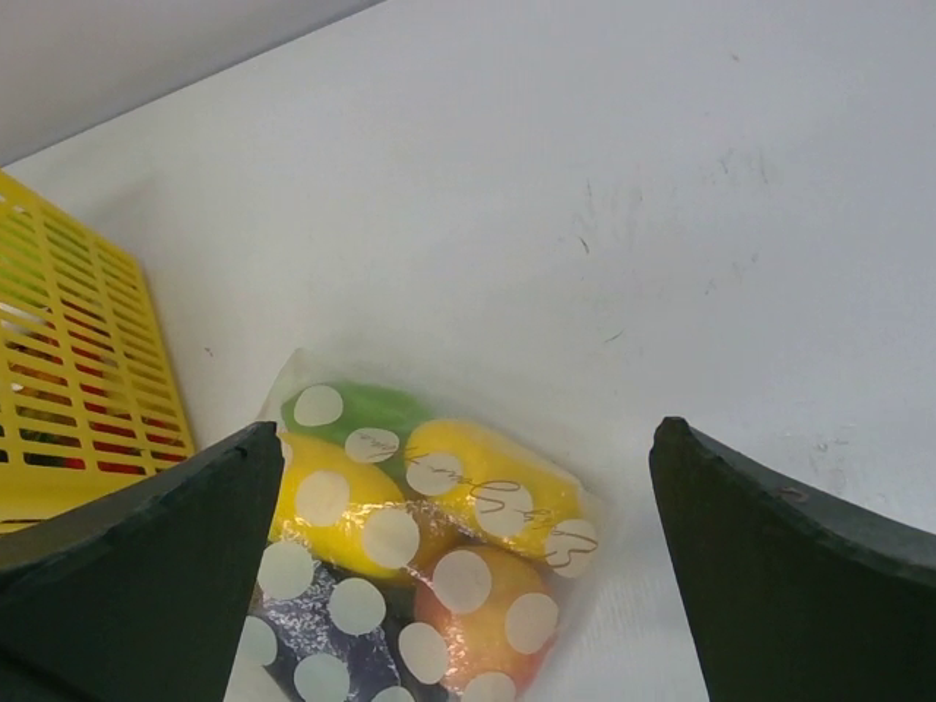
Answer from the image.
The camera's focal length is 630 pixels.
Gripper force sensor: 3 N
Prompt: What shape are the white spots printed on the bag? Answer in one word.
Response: Round

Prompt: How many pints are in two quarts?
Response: There are four pints in two quarts.

Prompt: what depth is the bag at x=464, y=587 at
Use a full sentence.
Response: From the viewpoint of this photo, the bag at x=464, y=587 is 31.2 centimetres away.

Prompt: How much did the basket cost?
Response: Can't tell from the photo.

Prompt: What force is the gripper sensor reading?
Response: 3 N

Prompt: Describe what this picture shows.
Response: A clear bag with white dots holding colourful items lies on a white surface between two dark gripper fingers, with a yellow slotted basket at the left.

